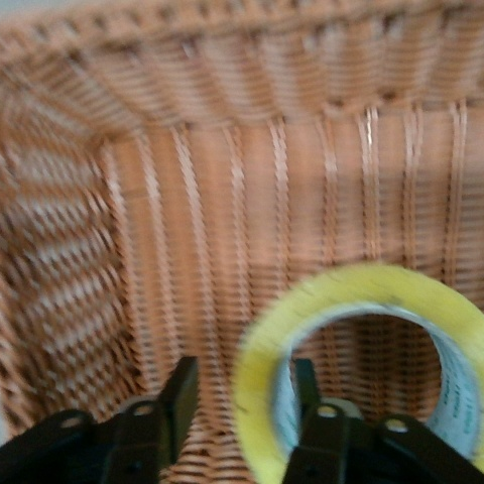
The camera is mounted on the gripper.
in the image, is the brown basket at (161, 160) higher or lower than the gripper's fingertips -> higher
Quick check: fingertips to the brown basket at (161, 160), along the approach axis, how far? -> ~4.8 cm
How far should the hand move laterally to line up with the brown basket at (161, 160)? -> left: 4.6 cm
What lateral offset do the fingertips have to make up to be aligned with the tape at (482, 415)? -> right: 9.5 cm
